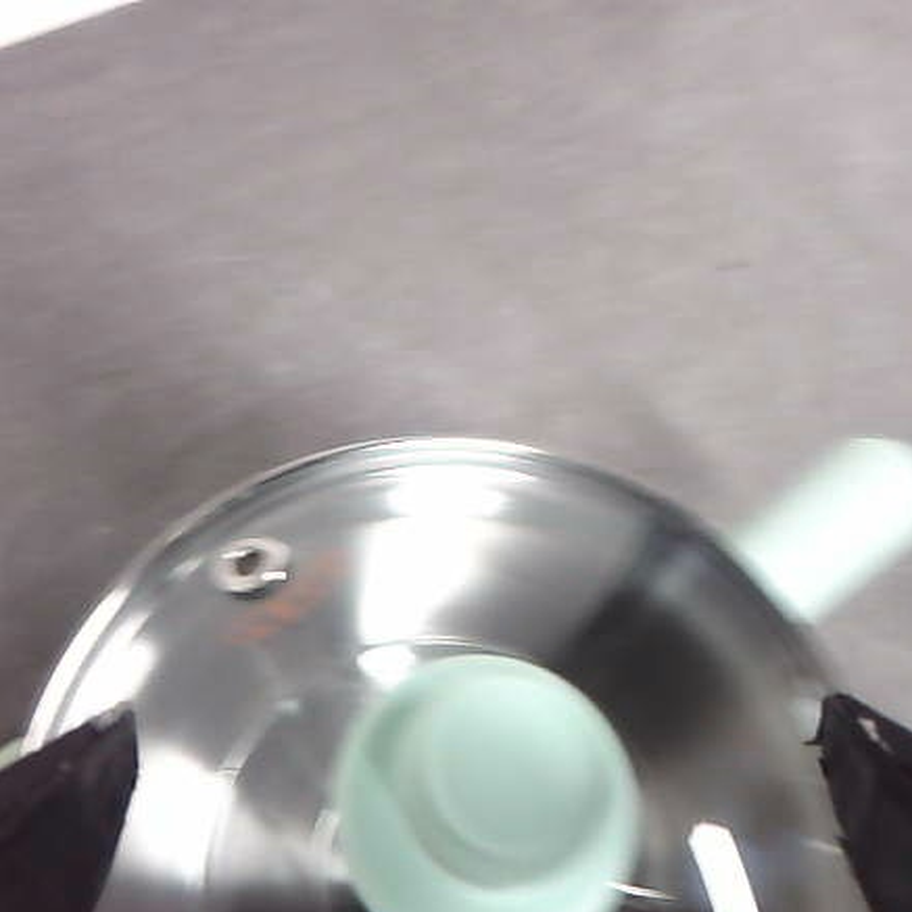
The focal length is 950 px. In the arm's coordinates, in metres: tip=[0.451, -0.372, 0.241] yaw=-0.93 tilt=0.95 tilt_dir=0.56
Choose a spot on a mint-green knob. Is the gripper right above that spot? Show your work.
Mint-green knob: at (487, 783)
Where the gripper would land: (477, 766)
Error right in the picture ≈ 0.002 m
Error up in the picture ≈ -0.001 m
Picture right, in the arm's axes = (cos(yaw), sin(yaw)) = (cos(-0.93), sin(-0.93)) = (0.598, -0.802)
Picture up, in the arm's axes = (-sin(yaw), cos(yaw)) = (0.802, 0.598)
Move = error right × picture right + error up × picture up = 0.002 × (0.598, -0.802) + (-0.001) × (0.802, 0.598) = (0.000, -0.002) m
Goal = tip + move = (0.451, -0.372) + (0.000, -0.002) = (0.451, -0.374) m
Length of the move = √(0.000² + (-0.002)²) = 0.002 m
Lined up (within 0.02 m)? 0.002 < 0.02, so yes
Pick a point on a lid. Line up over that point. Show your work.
Lid: at (476, 606)
Where the gripper would land: (477, 766)
Error right in the picture ≈ 0.005 m
Error up in the picture ≈ 0.056 m
Picture right, in the arm's axes = (cos(yaw), sin(yaw)) = (cos(-0.93), sin(-0.93)) = (0.598, -0.802)
Picture up, in the arm's axes = (-sin(yaw), cos(yaw)) = (0.802, 0.598)
Move = error right × picture right + error up × picture up = 0.005 × (0.598, -0.802) + 0.056 × (0.802, 0.598) = (0.048, 0.029) m
Goal = tip + move = (0.451, -0.372) + (0.048, 0.029) = (0.499, -0.343) m
Length of the move = √(0.048² + 0.029²) = 0.056 m
Lined up already (within 0.02 m)? 0.056 ≥ 0.02, so no
